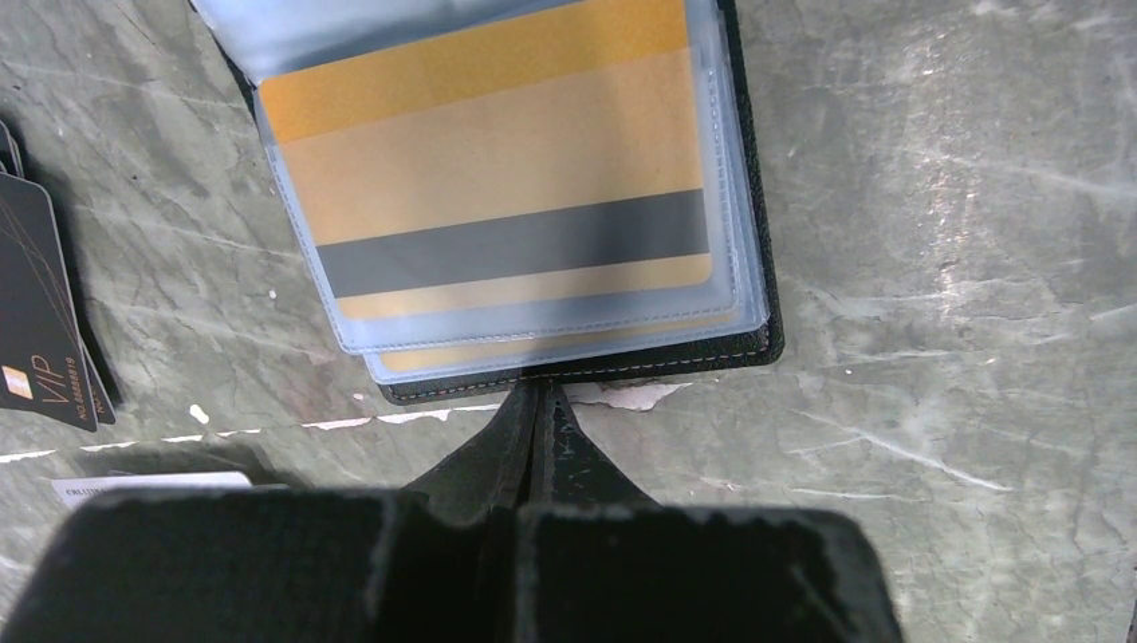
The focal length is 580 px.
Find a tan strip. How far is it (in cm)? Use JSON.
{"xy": [680, 271], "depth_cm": 11.6}
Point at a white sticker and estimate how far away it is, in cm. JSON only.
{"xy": [77, 489], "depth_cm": 20.0}
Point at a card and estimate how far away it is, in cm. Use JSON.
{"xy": [40, 344], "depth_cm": 17.2}
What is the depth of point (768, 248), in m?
0.121
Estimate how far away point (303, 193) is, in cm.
12.0
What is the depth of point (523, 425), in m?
0.108
